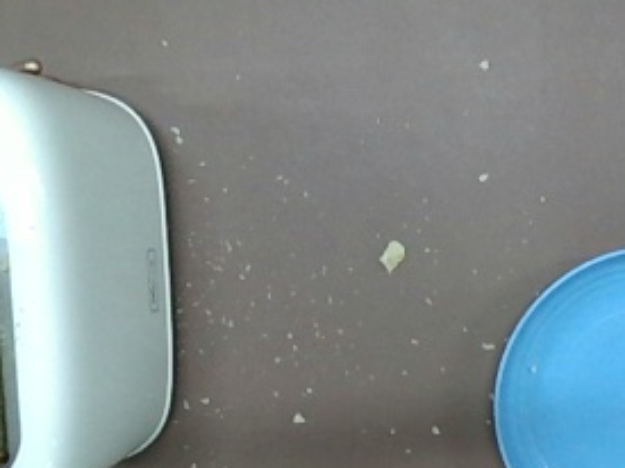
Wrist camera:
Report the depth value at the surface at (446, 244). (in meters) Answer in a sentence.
In camera coordinates, the surface at (446, 244) has a depth of 0.556 m.
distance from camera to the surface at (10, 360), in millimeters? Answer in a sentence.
The range from the camera to the surface at (10, 360) is 431 mm.
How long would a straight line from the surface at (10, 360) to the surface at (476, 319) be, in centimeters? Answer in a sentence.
A straight line from the surface at (10, 360) to the surface at (476, 319) would be 27.3 cm long.
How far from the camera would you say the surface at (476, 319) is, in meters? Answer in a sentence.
The camera is separated from the surface at (476, 319) by 0.554 m.
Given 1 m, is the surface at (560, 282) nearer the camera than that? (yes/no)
Yes
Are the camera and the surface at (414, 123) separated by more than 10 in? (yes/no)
Yes
